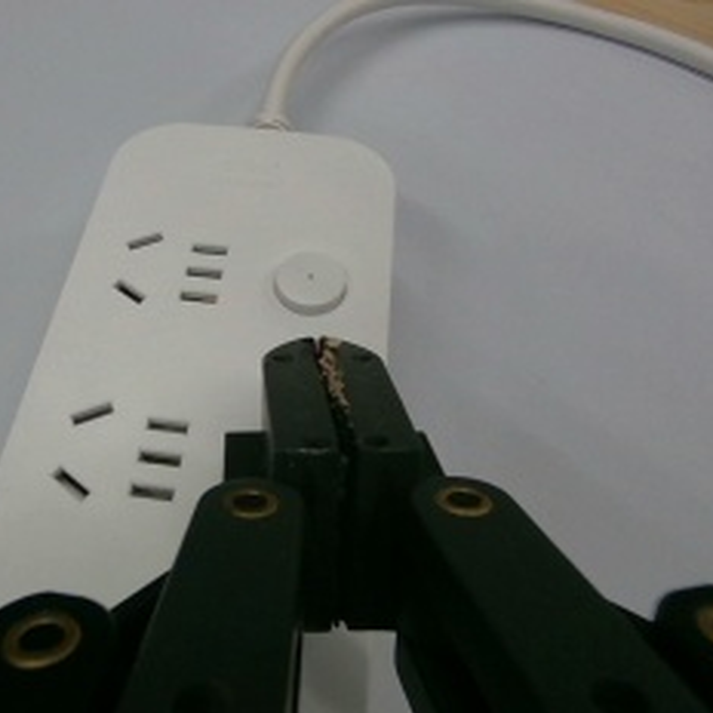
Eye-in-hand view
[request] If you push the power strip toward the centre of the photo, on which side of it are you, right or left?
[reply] left
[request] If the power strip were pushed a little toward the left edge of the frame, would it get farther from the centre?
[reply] yes
